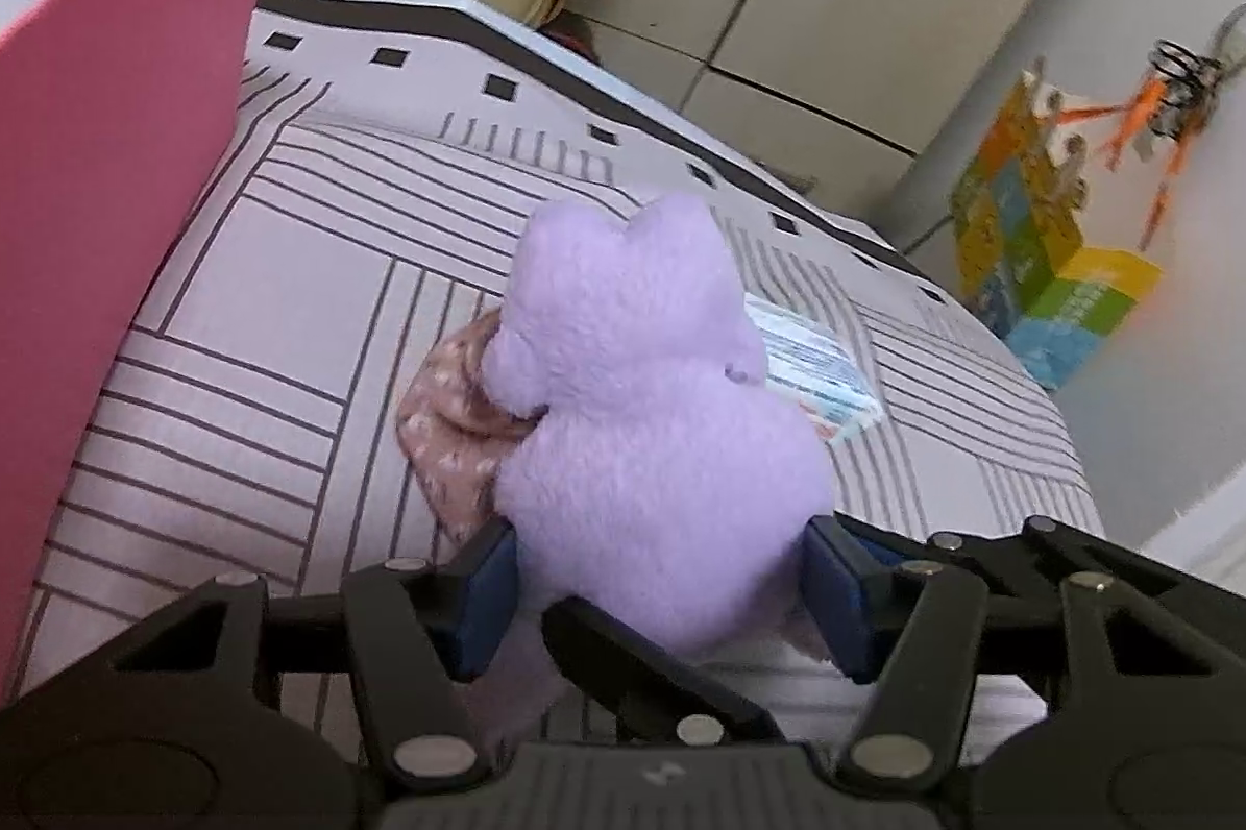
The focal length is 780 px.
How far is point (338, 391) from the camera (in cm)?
19.5
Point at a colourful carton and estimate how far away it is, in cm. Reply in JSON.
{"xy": [1057, 239], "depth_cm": 60.3}
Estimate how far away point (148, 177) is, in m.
0.154
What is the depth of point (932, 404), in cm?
33.1
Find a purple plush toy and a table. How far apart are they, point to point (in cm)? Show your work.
Purple plush toy: at (651, 426), depth: about 15.0 cm
Table: at (286, 333), depth: about 19.8 cm
Offset in the image plane: about 10.3 cm
Depth offset = 19.8 - 15.0 = 4.8 cm
Straight-line distance = sqrt(offset in the image plane^2 + depth offset^2) = sqrt(10.3^2 + 4.8^2) = 11.4 cm
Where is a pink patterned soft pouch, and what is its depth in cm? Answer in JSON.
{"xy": [453, 437], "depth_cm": 18.3}
